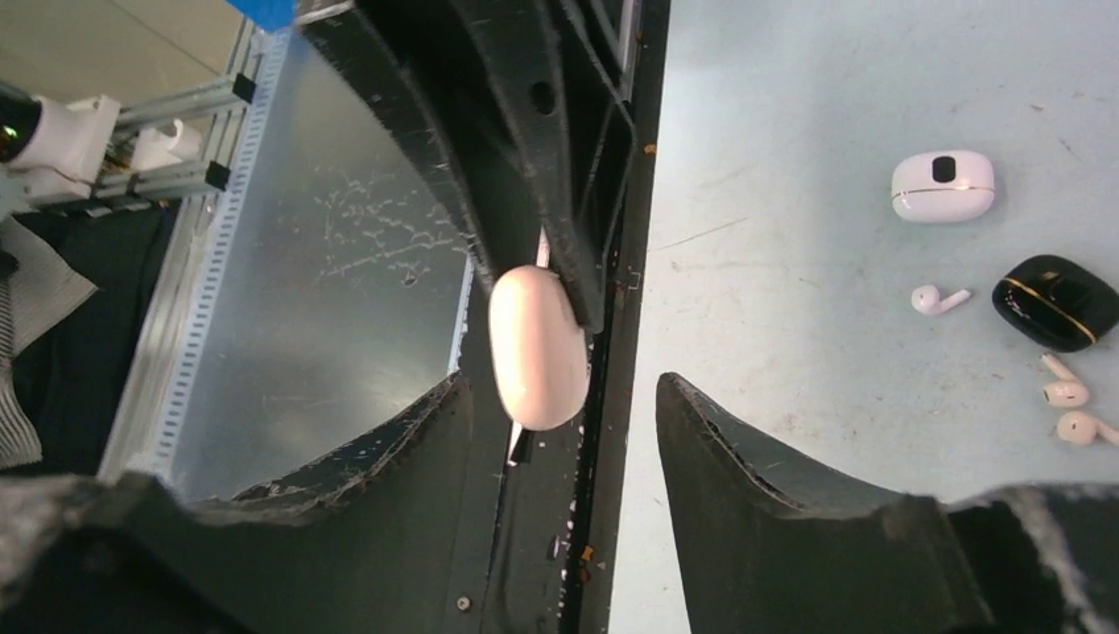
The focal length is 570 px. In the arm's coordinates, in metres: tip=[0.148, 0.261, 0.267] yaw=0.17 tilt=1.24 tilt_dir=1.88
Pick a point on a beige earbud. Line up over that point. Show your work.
Beige earbud: pixel (1078, 425)
Spot straight below the gripper: (718, 461)
Gap right in the image: about 0.190 m
Gap up in the image: about 0.009 m
Image right, in the arm's axes = (cos(yaw), sin(yaw)) = (cos(0.17), sin(0.17)) = (0.986, 0.169)
Image up, in the arm's axes = (-sin(yaw), cos(yaw)) = (-0.169, 0.986)
Move = gap right * image right + gap up * image up = 0.190 * (0.986, 0.169) + 0.009 * (-0.169, 0.986) = (0.186, 0.041) m
New position = tip + move = (0.148, 0.261) + (0.186, 0.041) = (0.334, 0.302) m
Distance to move = sqrt(0.186^2 + 0.041^2) = 0.190 m
Lined up already (within 0.02 m)? 0.190 >= 0.02, so no
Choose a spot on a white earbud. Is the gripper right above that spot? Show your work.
White earbud: pixel (930, 304)
Spot straight below the gripper: (718, 461)
Gap right in the image: about 0.136 m
Gap up in the image: about 0.084 m
Image right, in the arm's axes = (cos(yaw), sin(yaw)) = (cos(0.17), sin(0.17)) = (0.986, 0.169)
Image up, in the arm's axes = (-sin(yaw), cos(yaw)) = (-0.169, 0.986)
Move = gap right * image right + gap up * image up = 0.136 * (0.986, 0.169) + 0.084 * (-0.169, 0.986) = (0.120, 0.106) m
New position = tip + move = (0.148, 0.261) + (0.120, 0.106) = (0.268, 0.367) m
Distance to move = sqrt(0.120^2 + 0.106^2) = 0.160 m
Lined up (within 0.02 m)? 0.160 >= 0.02, so no
